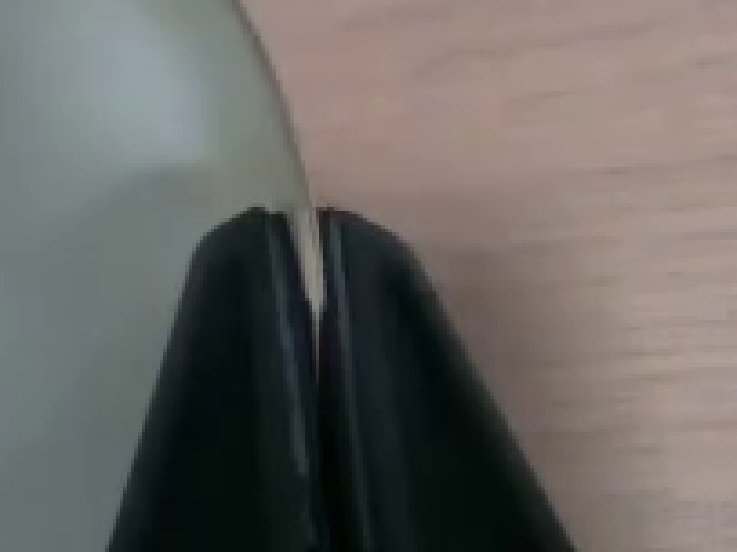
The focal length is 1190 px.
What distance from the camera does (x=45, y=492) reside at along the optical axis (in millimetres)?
153

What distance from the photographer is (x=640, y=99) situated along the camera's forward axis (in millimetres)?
159

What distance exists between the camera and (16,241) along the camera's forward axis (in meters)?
0.157

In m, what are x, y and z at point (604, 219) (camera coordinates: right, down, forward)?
(0.029, -0.007, 0.154)

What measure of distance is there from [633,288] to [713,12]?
4.0 cm

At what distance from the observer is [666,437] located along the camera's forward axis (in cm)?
14.5

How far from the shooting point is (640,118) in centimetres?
15.8

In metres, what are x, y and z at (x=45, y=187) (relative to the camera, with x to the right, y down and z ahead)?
(-0.044, -0.012, 0.156)

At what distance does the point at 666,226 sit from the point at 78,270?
7.6 centimetres

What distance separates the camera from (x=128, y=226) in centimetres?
15.3

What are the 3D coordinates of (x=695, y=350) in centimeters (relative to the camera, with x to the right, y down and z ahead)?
(3.8, 0.9, 14.9)

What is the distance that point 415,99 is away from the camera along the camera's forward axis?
159 millimetres

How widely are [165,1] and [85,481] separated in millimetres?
63

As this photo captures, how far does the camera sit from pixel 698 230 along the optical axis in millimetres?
153

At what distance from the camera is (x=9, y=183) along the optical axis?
15.7 cm
